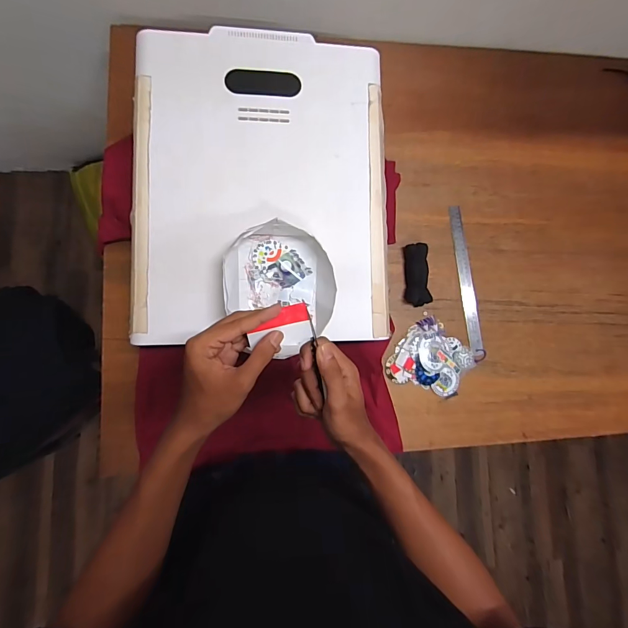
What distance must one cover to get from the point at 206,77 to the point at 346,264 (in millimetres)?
378

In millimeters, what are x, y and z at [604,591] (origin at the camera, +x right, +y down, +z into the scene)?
(1291, 1231, 1724)

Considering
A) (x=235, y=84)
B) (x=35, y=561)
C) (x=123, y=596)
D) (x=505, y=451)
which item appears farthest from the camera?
(x=505, y=451)

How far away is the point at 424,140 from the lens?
83.2 cm

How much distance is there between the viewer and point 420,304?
0.766 meters

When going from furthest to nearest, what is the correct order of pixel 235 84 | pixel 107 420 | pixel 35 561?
pixel 35 561, pixel 107 420, pixel 235 84

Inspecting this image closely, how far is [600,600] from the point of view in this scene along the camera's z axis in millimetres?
1720

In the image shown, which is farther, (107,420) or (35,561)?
(35,561)

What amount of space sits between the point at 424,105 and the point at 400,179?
0.640 ft

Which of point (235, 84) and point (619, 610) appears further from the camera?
point (619, 610)

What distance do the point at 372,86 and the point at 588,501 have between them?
2019 millimetres

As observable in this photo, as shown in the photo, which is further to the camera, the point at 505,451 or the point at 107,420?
the point at 505,451

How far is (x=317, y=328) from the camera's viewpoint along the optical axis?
58.5cm

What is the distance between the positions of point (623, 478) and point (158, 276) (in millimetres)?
2160

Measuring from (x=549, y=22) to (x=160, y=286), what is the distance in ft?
3.086

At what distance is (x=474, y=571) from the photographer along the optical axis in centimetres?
40.6

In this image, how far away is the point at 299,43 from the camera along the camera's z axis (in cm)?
61.3

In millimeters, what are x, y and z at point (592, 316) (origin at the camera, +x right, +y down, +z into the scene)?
(623, 4, 844)

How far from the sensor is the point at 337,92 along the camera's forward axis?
2.011 feet

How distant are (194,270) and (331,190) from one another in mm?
257

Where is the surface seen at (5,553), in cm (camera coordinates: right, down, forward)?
(-111.0, 86.0, 134.8)

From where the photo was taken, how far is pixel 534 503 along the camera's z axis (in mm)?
1672

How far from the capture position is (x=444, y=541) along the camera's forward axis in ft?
1.358
